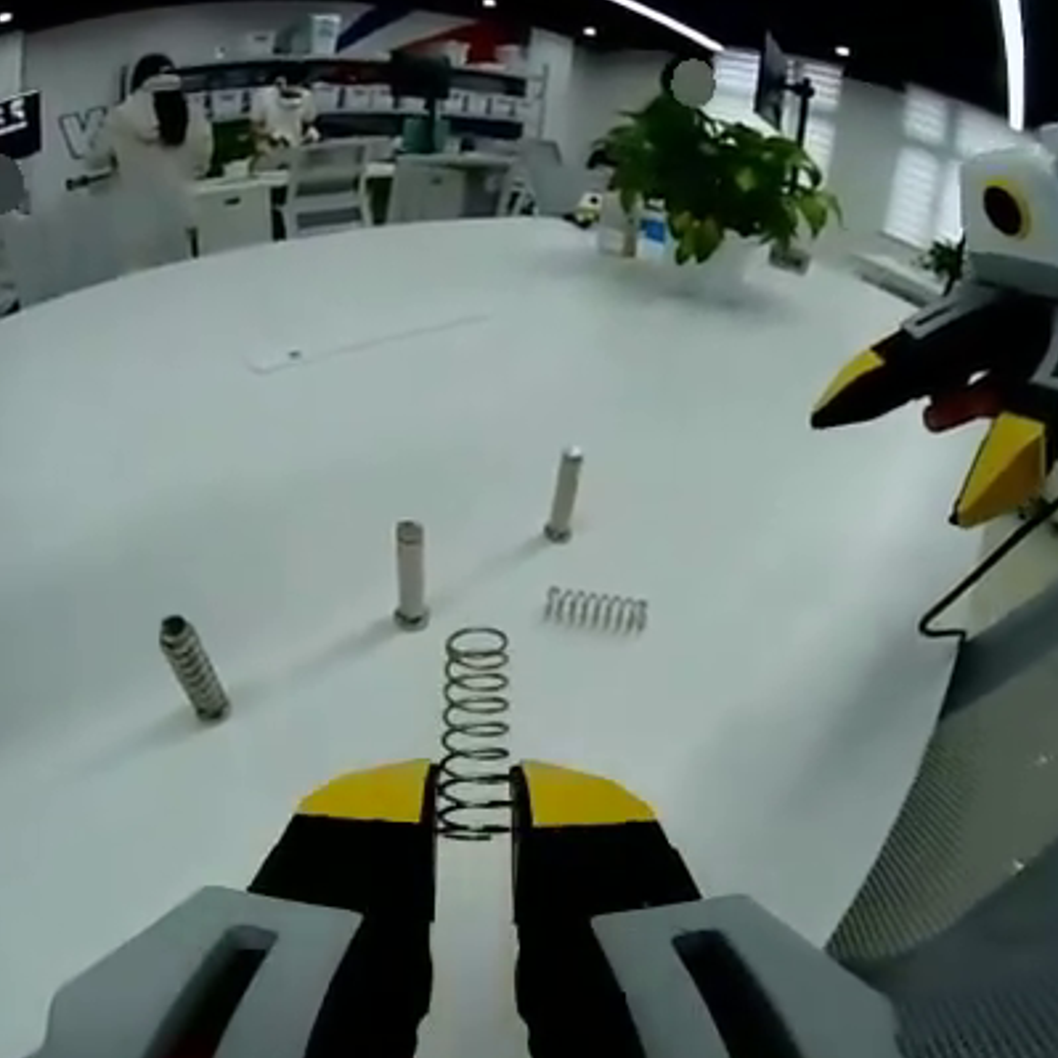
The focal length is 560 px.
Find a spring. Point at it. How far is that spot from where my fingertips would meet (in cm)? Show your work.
Where the fingertips would meet: pixel (501, 769), depth ≈ 11.6 cm
Spring: pixel (579, 608), depth ≈ 28.4 cm
Forward = object depth - fingertip depth = 28.4 - 11.6 = 16.8 cm
Right of the fingertips ≈ 4.5 cm
Down from the fingertips ≈ -0.6 cm
Total distance = √(forward² + right² + down²) = √(16.8² + 4.5² + (-0.6)²) = 17.4 cm
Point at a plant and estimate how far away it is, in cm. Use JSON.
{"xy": [725, 178], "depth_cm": 65.8}
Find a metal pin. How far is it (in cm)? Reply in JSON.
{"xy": [571, 454], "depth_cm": 29.7}
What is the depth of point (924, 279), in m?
2.485
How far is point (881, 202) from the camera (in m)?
3.696
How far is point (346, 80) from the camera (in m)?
4.304
